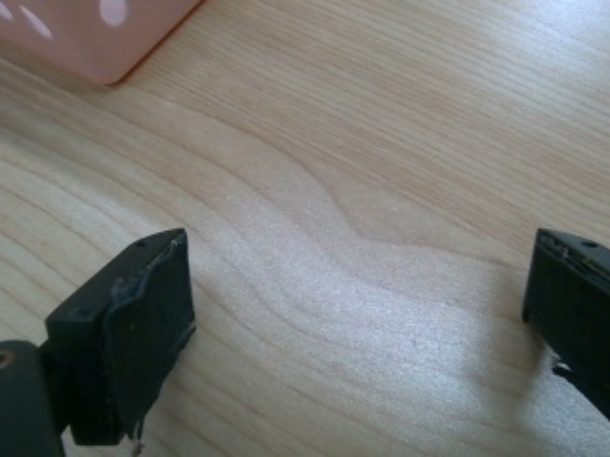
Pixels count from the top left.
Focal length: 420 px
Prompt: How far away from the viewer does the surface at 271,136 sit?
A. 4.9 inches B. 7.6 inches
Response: A.

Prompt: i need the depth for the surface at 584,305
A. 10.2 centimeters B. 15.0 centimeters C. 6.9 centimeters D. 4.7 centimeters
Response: C.

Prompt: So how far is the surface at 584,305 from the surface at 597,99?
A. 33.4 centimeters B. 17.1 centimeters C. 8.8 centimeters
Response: C.

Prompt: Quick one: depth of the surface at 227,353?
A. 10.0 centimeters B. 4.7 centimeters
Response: A.

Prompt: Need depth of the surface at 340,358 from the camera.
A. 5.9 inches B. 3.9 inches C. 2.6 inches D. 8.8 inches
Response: B.

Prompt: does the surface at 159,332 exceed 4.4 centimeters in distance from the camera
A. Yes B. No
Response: A.

